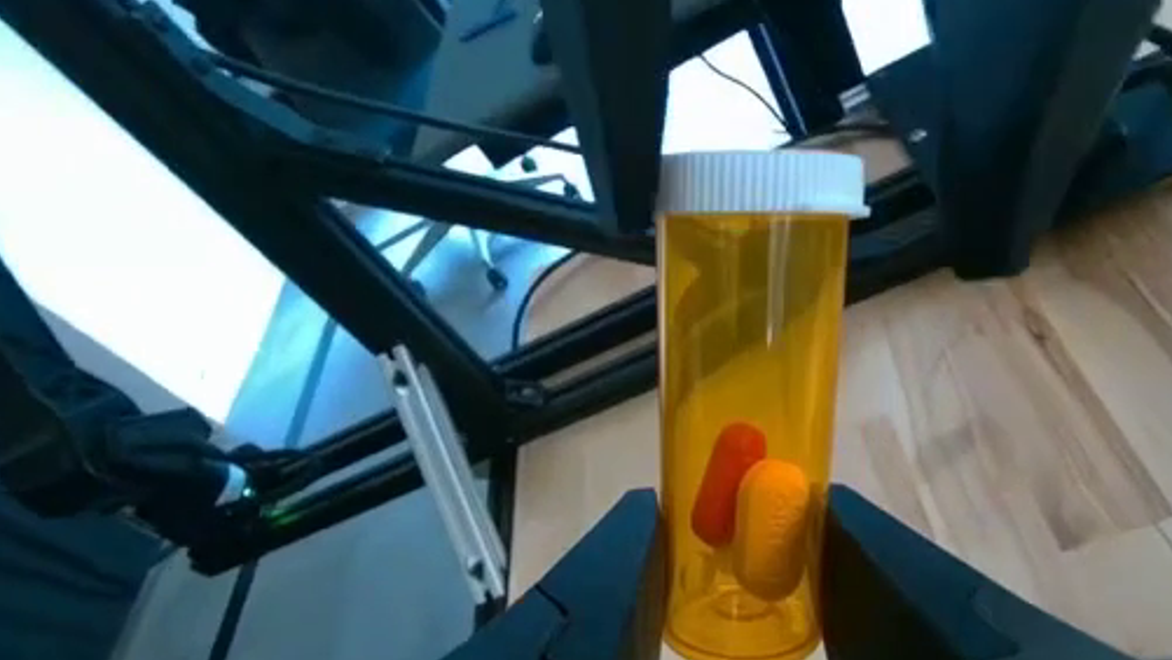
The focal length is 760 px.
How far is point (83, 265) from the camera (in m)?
2.46
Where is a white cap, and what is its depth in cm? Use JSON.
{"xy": [714, 181], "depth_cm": 8.9}
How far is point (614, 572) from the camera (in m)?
0.08
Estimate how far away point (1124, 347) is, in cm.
34.1
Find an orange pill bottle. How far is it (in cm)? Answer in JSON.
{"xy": [756, 204], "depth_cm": 8.8}
